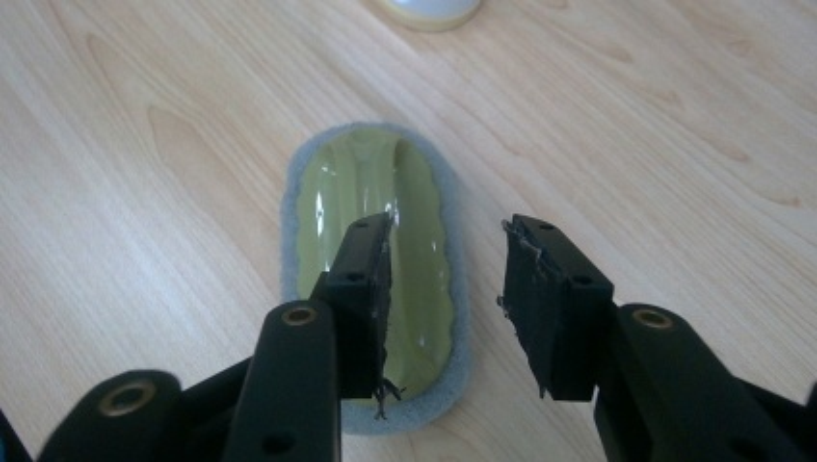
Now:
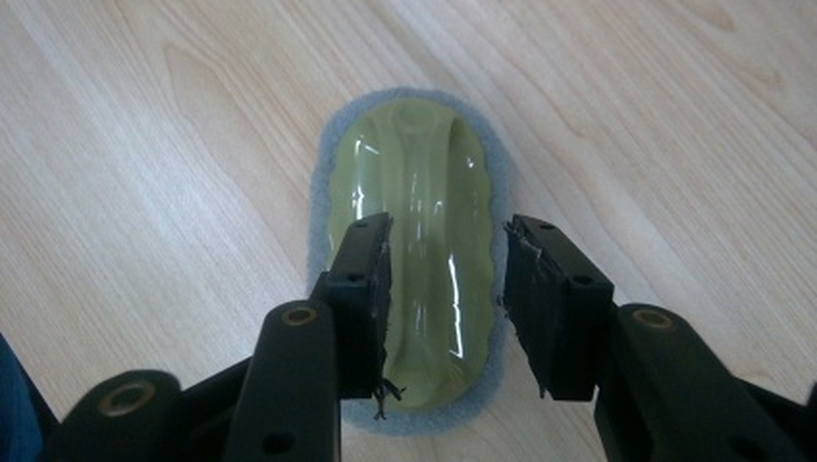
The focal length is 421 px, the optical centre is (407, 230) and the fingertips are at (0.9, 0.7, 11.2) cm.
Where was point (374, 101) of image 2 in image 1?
[331, 133]
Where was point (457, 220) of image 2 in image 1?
[410, 227]
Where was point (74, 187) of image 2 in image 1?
[62, 234]
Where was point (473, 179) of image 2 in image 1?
[422, 193]
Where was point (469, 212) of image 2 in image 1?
[421, 222]
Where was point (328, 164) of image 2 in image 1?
[295, 190]
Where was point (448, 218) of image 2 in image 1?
[400, 228]
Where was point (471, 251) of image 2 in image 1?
[426, 257]
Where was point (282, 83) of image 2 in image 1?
[253, 131]
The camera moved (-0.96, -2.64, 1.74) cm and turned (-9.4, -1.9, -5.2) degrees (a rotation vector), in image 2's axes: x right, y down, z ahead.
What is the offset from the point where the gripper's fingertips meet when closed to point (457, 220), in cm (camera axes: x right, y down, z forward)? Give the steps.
In image 1: (410, 227)
Lens distortion: small
Without the rotation = (410, 227) rotated by (9.4, 1.9, 5.2) degrees = (428, 158)
Disparity in y = 158 − 220 = -62 px
Pixels from centre = 158 − 230 = -72 px
Depth = (focal length × move down − pixels from centre × move ahead) / disparity = (421 × (-2.64) − (-72) × 1.74) / (-62) = (-1111.44 − (-125.28)) / (-62) = -986.16 / (-62) = 15.9 cm
Right of the camera = (x − centre x) × depth / focal length = (457 − 407) × 15.9 / 421 = 1.9 cm
Down from the camera = (y − centre y) × depth / focal length = (220 − 230) × 15.9 / 421 = -0.4 cm
Offset = (right, down, depth) − fingertips = (1.9, -0.4, 15.9) − (0.9, 0.7, 11.2) = (1.0, -1.1, 4.7) cm
Between the fingers? no
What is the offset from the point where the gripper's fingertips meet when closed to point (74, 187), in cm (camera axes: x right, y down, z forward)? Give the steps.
In image 1: (62, 234)
Lens distortion: small
Without the rotation = (62, 234) rotated by (9.4, 1.9, 5.2) degrees = (83, 135)
Disparity in y = 135 − 187 = -52 px
Pixels from centre = 135 − 230 = -95 px
Depth = (focal length × move down − pixels from centre × move ahead) / disparity = (421 × (-2.64) − (-95) × 1.74) / (-52) = (-1111.44 − (-165.3)) / (-52) = -946.14 / (-52) = 18.2 cm
Right of the camera ≈ -14.6 cm
Down from the camera ≈ -1.9 cm
Offset = (right, down, depth) − fingertips = (-14.6, -1.9, 18.2) − (0.9, 0.7, 11.2) = (-15.5, -2.6, 7.0) cm
Between the fingers? no
